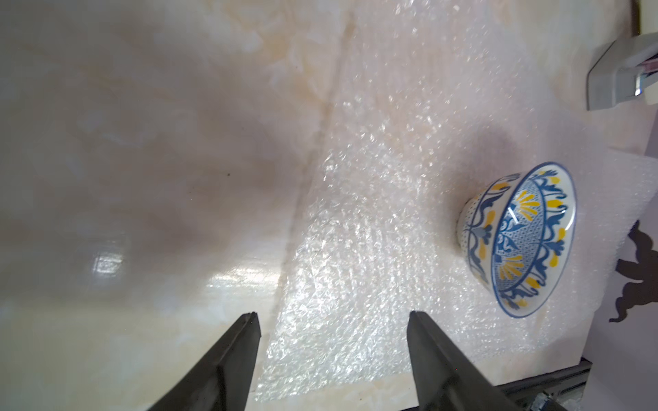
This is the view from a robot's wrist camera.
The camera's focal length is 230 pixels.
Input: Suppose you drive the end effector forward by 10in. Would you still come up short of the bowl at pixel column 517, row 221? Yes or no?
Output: no
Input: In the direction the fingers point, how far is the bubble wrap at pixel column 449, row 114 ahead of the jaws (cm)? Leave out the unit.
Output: 13.4
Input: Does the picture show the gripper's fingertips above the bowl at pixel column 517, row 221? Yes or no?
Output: no
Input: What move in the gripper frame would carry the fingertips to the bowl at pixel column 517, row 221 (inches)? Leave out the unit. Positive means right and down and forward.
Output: (7.4, 1.4, 5.3)
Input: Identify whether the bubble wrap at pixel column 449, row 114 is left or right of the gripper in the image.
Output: right
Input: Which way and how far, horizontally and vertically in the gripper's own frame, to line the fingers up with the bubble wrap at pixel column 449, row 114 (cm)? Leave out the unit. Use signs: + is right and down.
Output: (9.7, -6.1)
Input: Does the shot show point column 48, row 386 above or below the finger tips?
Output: below
